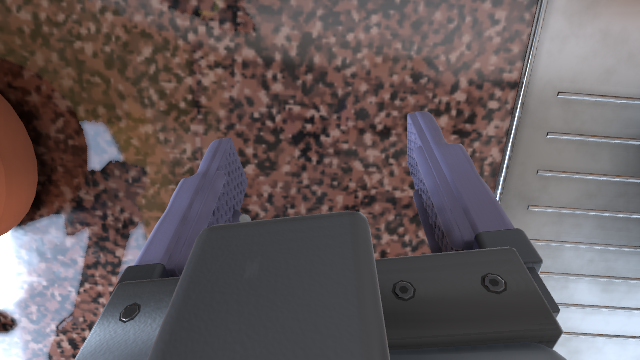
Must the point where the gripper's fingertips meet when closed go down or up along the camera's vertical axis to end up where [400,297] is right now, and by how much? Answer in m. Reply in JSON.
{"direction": "down", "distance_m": 0.038}

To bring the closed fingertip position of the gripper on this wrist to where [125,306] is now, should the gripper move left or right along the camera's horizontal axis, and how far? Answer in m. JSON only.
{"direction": "left", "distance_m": 0.046}

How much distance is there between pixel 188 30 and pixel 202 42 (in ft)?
0.053

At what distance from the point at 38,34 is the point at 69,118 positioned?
80 millimetres

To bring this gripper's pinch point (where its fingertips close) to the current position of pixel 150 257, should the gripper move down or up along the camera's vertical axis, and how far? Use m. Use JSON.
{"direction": "down", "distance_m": 0.038}

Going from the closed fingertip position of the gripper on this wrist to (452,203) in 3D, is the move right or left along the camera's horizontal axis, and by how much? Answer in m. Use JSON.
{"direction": "right", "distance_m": 0.039}

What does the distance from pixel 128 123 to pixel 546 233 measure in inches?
18.34

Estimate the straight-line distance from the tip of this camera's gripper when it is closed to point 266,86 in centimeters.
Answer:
18.8

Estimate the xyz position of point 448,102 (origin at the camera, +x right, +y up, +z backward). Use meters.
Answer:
(0.130, 0.078, -0.325)

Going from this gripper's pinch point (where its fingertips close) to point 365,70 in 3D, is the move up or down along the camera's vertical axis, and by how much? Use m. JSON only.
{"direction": "up", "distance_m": 0.093}

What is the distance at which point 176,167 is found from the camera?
34.1cm

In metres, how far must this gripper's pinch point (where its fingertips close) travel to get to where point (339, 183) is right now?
0.191

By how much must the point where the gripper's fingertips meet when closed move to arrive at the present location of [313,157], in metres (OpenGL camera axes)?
(-0.008, 0.009, -0.181)

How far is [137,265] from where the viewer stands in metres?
0.095

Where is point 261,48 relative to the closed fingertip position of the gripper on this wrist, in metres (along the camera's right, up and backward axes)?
(-0.057, 0.112, -0.153)

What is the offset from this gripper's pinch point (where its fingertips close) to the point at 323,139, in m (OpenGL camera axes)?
(0.003, 0.027, -0.176)

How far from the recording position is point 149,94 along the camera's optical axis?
1.053 ft

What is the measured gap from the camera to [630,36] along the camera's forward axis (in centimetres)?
30.8

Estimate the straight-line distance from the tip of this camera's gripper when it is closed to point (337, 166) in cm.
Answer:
18.5

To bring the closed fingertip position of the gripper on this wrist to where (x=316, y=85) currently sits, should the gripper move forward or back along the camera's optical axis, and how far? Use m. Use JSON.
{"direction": "forward", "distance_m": 0.162}
